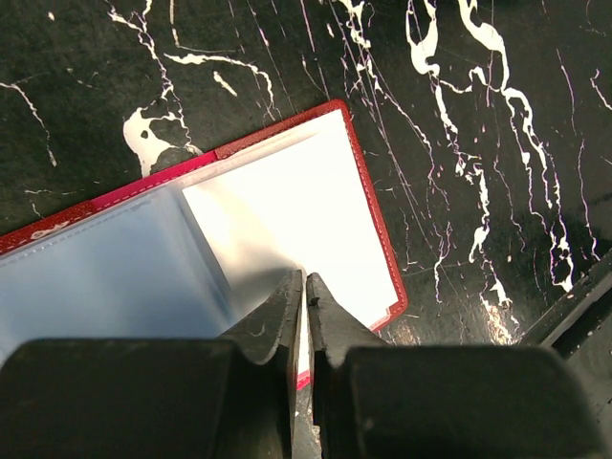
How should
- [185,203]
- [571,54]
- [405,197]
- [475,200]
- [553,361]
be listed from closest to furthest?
[553,361]
[185,203]
[405,197]
[475,200]
[571,54]

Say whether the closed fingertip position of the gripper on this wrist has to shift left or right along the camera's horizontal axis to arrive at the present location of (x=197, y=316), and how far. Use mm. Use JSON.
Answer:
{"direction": "left", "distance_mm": 40}

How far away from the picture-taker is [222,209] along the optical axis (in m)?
0.142

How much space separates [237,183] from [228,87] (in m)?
0.035

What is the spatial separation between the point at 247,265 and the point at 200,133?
5.3 cm

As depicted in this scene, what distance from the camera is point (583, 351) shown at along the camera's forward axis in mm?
263

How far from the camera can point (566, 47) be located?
223 millimetres

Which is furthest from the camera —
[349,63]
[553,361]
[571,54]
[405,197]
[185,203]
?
[571,54]

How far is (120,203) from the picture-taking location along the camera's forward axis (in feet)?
0.414

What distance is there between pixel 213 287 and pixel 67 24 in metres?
0.099

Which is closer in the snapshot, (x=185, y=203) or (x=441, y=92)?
(x=185, y=203)

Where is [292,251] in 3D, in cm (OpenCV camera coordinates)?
(-0.6, 0.8, 15.6)

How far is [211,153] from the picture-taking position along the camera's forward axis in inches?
5.42

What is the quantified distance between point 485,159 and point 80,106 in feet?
0.619

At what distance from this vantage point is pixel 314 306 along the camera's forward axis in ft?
0.344

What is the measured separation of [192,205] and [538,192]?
204 millimetres

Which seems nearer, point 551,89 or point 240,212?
point 240,212

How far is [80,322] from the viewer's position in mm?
124

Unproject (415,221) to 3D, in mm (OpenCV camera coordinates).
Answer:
(53, -6, 184)

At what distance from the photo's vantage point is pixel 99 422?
3.0 cm

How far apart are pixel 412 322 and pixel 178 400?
0.175 metres

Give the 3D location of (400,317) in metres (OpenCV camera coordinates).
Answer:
(0.046, 0.042, 0.186)

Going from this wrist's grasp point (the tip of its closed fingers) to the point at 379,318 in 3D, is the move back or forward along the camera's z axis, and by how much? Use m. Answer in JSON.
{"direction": "forward", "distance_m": 0.031}

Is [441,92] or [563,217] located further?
[563,217]

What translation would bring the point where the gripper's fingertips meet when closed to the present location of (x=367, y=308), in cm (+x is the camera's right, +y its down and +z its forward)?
(3.0, 1.6, 2.7)

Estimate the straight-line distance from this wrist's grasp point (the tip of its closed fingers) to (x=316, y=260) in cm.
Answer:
1.6

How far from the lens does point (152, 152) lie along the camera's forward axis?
0.129m
